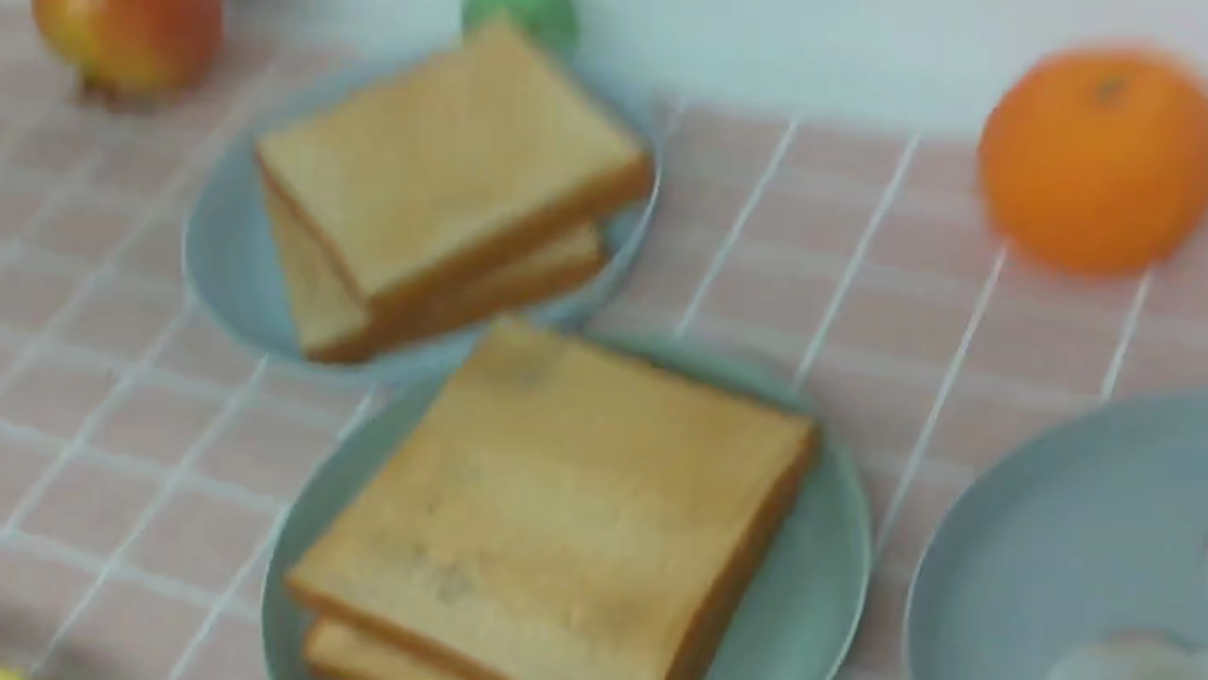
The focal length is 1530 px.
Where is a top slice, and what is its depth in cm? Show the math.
Position in the image: (471, 154)
Endpoints: (313, 234), (592, 98)
Size in pixels = √((592 − 313)² + (234 − 98)²) = 310 px
Real size ≈ 11.5 cm
Distance from the camera = focal length × real size / size in pixels = 1530 × 11.5 / 310 = 56.8 cm
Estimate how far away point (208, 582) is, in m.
0.504
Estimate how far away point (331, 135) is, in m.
0.586
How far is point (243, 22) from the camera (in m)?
0.719
